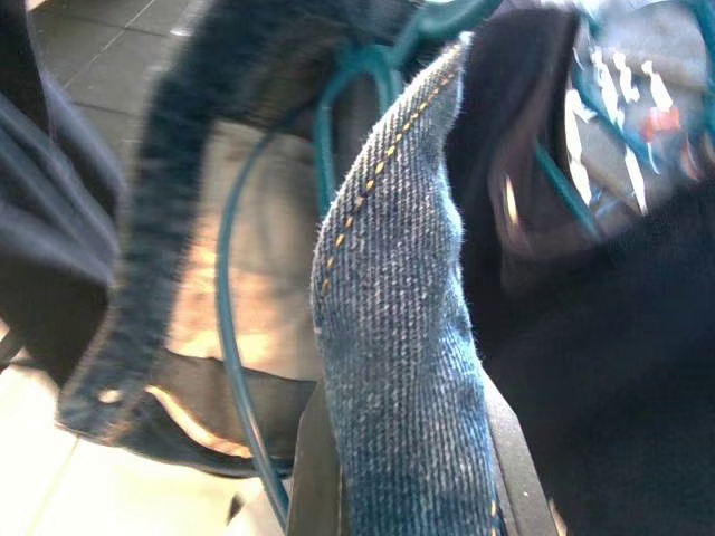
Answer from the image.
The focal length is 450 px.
Tell me how far into the scene the surface at (423, 243) sits, measured from the camera.
0.061 metres
Can you tell how far the surface at (305, 429) is from the camera?
0.069 metres
How far are the surface at (301, 442) and the surface at (420, 278) from each other?
0.031 metres
From where this photo was taken, how far away is the surface at (382, 327)?
0.059 metres
How much distance separates the camera from the surface at (420, 278)?
0.061 metres
